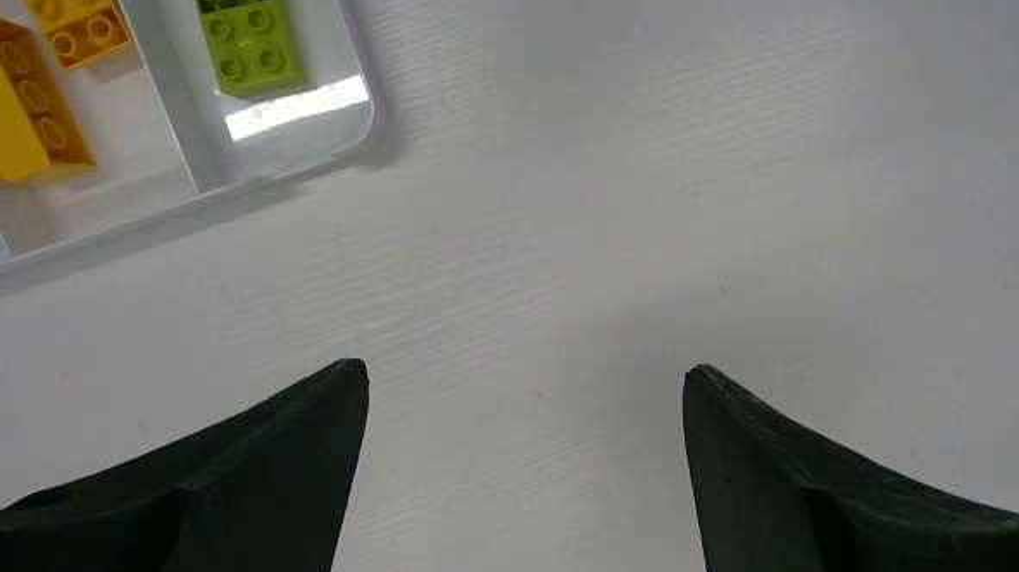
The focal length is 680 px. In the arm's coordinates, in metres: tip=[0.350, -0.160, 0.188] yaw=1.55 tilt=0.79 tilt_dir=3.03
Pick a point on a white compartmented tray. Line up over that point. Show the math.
White compartmented tray: pixel (135, 104)
Spot straight below the gripper: (500, 300)
Offset right in the image ≈ -0.159 m
Offset up in the image ≈ 0.087 m
Image right, in the arm's axes = (cos(yaw), sin(yaw)) = (cos(1.55), sin(1.55)) = (0.021, 1.000)
Image up, in the arm's axes = (-sin(yaw), cos(yaw)) = (-1.000, 0.021)
Move = offset right × image right + offset up × image up = -0.159 × (0.021, 1.000) + 0.087 × (-1.000, 0.021) = (-0.090, -0.157) m
Goal = tip + move = (0.350, -0.160) + (-0.090, -0.157) = (0.260, -0.317) m
Length of the move = √((-0.090)² + (-0.157)²) = 0.181 m
Lined up before moving (within 0.02 m)? 0.181 ≥ 0.02, so no
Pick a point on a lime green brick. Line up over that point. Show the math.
Lime green brick: pixel (243, 14)
Spot straight below the gripper: (500, 300)
Offset right in the image ≈ -0.103 m
Offset up in the image ≈ 0.119 m
Image right, in the arm's axes = (cos(yaw), sin(yaw)) = (cos(1.55), sin(1.55)) = (0.021, 1.000)
Image up, in the arm's axes = (-sin(yaw), cos(yaw)) = (-1.000, 0.021)
Move = offset right × image right + offset up × image up = -0.103 × (0.021, 1.000) + 0.119 × (-1.000, 0.021) = (-0.121, -0.101) m
Goal = tip + move = (0.350, -0.160) + (-0.121, -0.101) = (0.229, -0.261) m
Length of the move = √((-0.121)² + (-0.101)²) = 0.158 m
Lined up before moving (within 0.02 m)? 0.158 ≥ 0.02, so no
